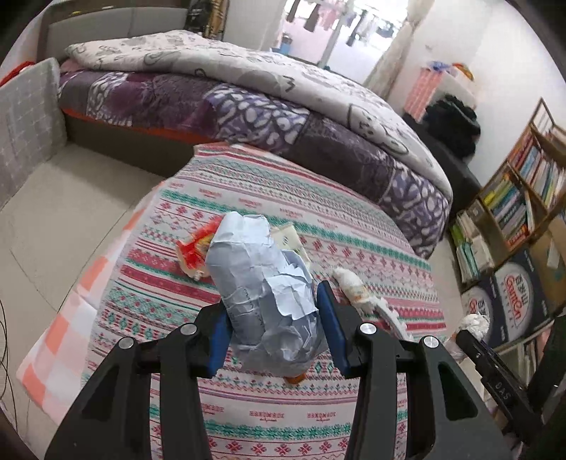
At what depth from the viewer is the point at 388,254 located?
397mm

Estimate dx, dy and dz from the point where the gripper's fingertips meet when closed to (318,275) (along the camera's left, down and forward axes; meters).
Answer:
(-0.062, 0.027, 0.198)

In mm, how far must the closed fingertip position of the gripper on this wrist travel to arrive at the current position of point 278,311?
40

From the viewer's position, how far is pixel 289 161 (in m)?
0.51

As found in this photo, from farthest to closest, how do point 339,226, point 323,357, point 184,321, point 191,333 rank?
point 339,226, point 323,357, point 184,321, point 191,333

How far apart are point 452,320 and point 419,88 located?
6.988ft

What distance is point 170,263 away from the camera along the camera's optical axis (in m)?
0.27

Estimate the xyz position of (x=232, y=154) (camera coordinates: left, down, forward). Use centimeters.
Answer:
(10.2, -17.7, 45.1)

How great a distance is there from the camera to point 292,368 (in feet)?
0.32

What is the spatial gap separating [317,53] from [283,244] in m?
2.68

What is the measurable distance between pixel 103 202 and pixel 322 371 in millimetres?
791

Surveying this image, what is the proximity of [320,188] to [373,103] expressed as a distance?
3.040 ft

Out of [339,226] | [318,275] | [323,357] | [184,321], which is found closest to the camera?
[184,321]

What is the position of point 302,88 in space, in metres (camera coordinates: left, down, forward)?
(-0.066, -0.403, 0.503)

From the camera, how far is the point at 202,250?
0.809ft

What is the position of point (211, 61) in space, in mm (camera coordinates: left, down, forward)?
(209, -536, 492)

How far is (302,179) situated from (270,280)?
397 mm

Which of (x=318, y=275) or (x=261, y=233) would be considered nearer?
(x=261, y=233)

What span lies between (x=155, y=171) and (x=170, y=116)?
0.891 ft

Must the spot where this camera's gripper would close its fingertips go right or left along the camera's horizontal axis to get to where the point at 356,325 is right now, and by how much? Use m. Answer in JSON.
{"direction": "right", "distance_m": 0.032}

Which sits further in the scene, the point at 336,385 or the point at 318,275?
the point at 318,275

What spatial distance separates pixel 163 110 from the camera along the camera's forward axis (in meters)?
0.48

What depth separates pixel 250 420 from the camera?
0.585ft

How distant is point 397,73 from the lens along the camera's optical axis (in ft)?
5.14

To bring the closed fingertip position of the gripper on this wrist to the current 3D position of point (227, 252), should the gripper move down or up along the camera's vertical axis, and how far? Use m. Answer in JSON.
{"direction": "up", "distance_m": 0.027}

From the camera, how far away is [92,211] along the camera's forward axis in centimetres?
53.0

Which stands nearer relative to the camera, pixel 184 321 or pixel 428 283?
pixel 184 321
